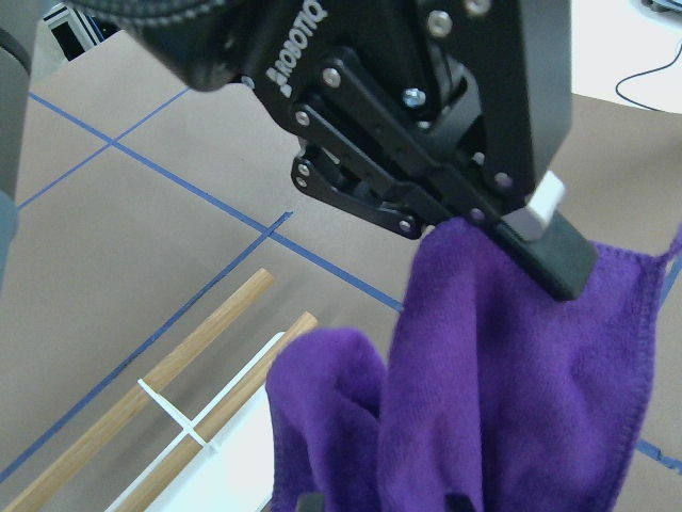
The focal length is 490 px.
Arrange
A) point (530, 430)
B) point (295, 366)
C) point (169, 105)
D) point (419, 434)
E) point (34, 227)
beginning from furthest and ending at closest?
point (169, 105), point (34, 227), point (295, 366), point (530, 430), point (419, 434)

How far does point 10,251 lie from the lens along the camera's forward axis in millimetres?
701

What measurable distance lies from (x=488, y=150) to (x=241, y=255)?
0.494 metres

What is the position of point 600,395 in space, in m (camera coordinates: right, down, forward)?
(0.087, 0.048, 0.167)

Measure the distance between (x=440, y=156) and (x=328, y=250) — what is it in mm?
436

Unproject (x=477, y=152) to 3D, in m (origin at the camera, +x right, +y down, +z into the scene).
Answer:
(0.039, -0.030, 0.143)

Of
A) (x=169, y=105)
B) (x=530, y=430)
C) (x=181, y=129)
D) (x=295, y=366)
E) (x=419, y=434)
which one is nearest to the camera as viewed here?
(x=419, y=434)

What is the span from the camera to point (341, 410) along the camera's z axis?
0.587 ft

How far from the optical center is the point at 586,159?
22.65 inches

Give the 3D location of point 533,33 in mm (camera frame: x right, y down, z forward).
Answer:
(42, -48, 108)

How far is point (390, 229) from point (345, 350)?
5.0cm

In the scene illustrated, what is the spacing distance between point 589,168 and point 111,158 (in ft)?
2.305

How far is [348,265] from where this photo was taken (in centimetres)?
55.3

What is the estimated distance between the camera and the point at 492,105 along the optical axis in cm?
12.2

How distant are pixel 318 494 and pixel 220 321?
0.815 ft

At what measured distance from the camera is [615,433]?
0.538ft

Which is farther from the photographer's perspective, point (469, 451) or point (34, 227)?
point (34, 227)

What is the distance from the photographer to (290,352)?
19.2 cm

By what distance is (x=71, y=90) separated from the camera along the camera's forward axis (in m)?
1.001

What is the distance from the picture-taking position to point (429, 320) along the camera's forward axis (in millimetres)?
154

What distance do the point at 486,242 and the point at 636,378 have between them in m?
0.069

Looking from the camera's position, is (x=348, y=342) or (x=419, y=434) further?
(x=348, y=342)

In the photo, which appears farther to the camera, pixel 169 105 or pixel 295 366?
pixel 169 105
